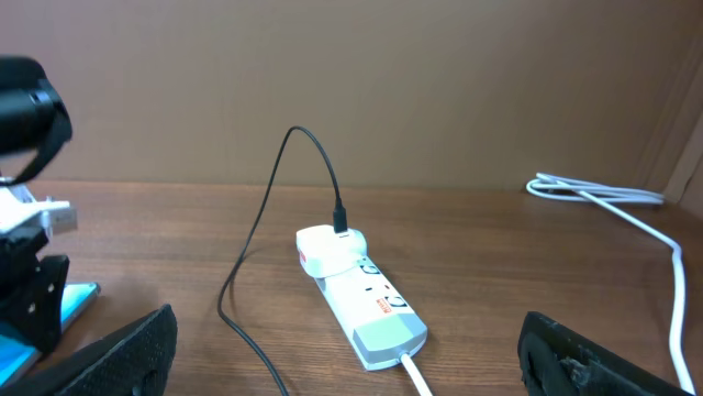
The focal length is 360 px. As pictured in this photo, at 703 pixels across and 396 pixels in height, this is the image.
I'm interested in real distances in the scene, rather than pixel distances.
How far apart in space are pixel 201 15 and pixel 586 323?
63.6 cm

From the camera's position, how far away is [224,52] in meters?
0.559

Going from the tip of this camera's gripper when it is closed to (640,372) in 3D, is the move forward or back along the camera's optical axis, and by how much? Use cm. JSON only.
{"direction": "back", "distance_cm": 3.2}

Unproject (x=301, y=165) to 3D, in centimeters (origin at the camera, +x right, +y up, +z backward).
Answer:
(-8.3, 5.6, -63.8)

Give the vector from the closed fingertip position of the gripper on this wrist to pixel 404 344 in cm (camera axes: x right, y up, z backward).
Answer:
(4.8, -8.9, -20.2)

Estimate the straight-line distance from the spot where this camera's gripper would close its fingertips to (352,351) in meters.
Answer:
0.243

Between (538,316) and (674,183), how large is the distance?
2.454 feet

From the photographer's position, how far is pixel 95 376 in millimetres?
65

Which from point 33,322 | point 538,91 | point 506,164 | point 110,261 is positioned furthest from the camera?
point 506,164

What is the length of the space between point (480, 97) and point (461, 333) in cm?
39.5

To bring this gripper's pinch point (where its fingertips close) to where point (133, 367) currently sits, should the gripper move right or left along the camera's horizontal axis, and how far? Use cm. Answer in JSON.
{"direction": "left", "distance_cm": 4.6}

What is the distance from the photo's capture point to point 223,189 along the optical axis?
62.8 centimetres

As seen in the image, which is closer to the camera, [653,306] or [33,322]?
[33,322]

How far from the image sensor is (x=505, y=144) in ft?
2.014

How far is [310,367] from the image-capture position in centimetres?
29.9

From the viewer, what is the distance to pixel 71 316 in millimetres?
334

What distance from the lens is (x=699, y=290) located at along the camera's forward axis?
1.313ft

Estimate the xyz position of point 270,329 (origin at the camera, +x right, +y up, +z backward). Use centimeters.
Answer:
(-7.3, -12.6, -33.7)

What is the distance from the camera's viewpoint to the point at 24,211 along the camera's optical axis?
0.279 m

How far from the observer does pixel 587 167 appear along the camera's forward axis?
2.060 ft

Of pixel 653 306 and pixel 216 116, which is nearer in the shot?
pixel 653 306

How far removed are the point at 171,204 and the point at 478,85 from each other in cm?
53.1

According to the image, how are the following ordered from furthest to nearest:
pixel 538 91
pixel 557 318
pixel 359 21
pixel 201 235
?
pixel 538 91 > pixel 359 21 > pixel 201 235 > pixel 557 318

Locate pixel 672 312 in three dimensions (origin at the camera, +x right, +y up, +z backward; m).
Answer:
(0.337, -0.121, -0.367)

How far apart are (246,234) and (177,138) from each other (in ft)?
0.838

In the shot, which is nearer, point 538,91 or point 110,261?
point 110,261

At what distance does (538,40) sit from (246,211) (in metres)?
0.521
